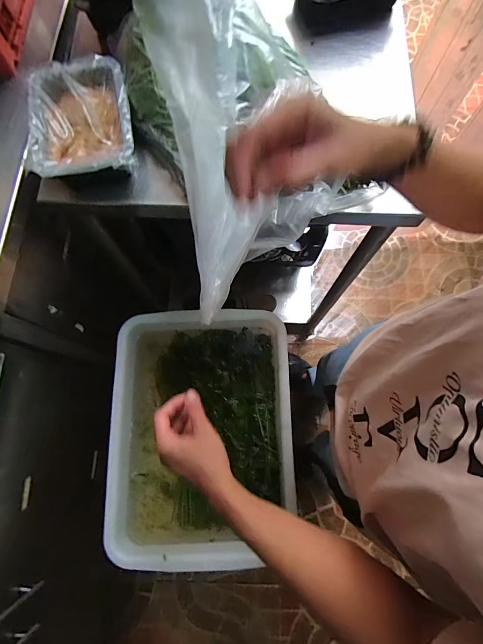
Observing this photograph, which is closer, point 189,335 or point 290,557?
point 290,557

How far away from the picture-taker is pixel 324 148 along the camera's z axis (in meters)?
0.22

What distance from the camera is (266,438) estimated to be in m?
0.70

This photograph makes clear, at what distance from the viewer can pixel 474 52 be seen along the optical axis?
2.241 ft

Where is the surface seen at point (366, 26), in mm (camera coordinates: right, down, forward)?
(231, -545, 614)

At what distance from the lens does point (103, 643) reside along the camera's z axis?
40.21 inches

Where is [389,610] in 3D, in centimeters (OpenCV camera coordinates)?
(11.8, 22.9, 26.4)

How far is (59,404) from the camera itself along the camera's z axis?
31.78 inches

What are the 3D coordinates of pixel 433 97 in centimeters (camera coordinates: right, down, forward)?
(44.8, -52.3, 77.7)

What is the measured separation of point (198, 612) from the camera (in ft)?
3.32

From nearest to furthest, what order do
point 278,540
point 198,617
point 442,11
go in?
point 278,540 → point 442,11 → point 198,617

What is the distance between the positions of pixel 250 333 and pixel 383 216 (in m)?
0.38

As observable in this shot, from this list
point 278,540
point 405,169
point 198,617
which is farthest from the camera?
point 198,617

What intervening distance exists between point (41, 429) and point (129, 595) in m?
0.70

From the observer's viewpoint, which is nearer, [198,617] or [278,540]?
[278,540]

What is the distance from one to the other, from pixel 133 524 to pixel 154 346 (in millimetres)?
381

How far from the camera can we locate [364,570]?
0.29m

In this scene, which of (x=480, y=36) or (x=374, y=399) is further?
(x=480, y=36)

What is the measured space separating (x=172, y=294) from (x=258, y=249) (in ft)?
2.38

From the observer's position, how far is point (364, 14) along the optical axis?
60.3 cm

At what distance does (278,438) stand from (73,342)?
0.49m

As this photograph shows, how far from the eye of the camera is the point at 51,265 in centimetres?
69.9

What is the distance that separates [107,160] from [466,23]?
0.72m
